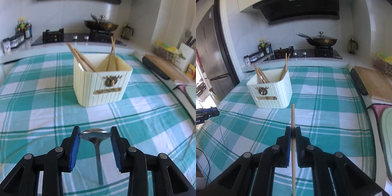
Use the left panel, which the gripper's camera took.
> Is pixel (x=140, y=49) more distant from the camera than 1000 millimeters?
no
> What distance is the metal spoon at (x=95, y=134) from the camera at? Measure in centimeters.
10.5 centimeters
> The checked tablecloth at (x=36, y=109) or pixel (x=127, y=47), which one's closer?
the checked tablecloth at (x=36, y=109)
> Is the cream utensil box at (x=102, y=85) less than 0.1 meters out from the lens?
no
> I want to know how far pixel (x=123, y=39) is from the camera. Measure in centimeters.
104.3 centimeters
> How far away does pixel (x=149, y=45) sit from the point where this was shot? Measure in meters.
0.833 meters
